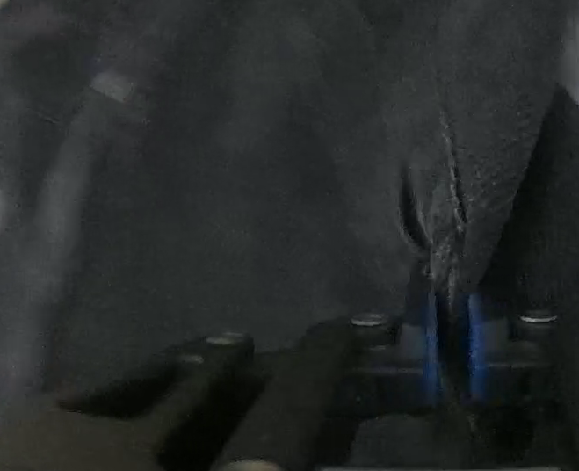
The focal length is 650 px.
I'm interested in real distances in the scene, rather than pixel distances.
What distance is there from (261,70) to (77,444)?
0.668 feet

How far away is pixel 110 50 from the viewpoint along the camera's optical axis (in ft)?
1.228

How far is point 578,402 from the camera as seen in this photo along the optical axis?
0.226ft

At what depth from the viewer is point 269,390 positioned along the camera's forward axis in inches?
3.18

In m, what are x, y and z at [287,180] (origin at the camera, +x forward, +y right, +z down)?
(0.228, -0.001, -0.019)

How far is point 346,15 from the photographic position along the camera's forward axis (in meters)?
0.229

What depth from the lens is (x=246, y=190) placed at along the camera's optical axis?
0.789ft

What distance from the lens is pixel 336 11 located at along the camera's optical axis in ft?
0.765

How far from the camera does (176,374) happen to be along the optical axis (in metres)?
0.087

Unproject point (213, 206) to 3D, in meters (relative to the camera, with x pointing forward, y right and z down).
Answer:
(0.250, -0.029, -0.010)

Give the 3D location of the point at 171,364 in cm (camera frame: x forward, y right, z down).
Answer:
(8.9, -1.7, 1.8)

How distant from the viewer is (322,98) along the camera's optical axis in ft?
0.740

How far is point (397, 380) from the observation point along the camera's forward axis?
0.317 ft
